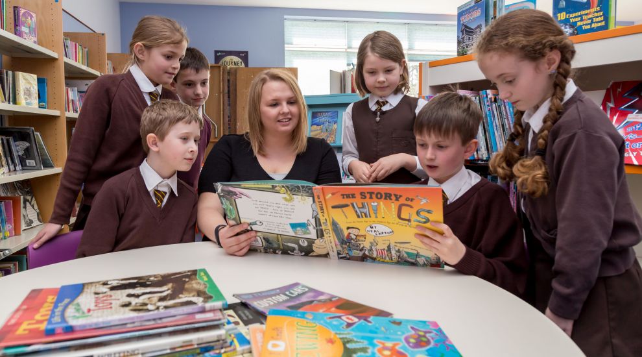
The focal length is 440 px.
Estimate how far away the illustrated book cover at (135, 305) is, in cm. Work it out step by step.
Edge pixels: (50, 312), (219, 289)
Actual span: about 25.4 cm
Apparent span = sqrt((219 - 50)^2 + (312 - 289)^2) = 171 px
Distance from the camera = focal length * actual span / apparent span = 440 * 25.4 / 171 = 65.4 cm
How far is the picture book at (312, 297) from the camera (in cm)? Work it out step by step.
Edge pixels: (233, 295), (391, 315)
Actual span: about 29.2 cm
Apparent span = sqrt((391 - 233)^2 + (315 - 295)^2) = 159 px
Distance from the camera = focal length * actual span / apparent span = 440 * 29.2 / 159 = 80.8 cm
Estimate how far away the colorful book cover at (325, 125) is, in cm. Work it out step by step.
Edge pixels: (332, 110), (332, 144)
Actual span: about 29.0 cm
Apparent span = 144 - 110 = 34 px
Distance from the camera = focal length * actual span / apparent span = 440 * 29.0 / 34 = 375.3 cm
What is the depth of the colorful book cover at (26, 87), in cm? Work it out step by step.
Edge pixels: (25, 72), (27, 106)
Actual span: about 22.0 cm
Apparent span = sqrt((27 - 25)^2 + (106 - 72)^2) = 34 px
Distance from the camera = focal length * actual span / apparent span = 440 * 22.0 / 34 = 284.7 cm
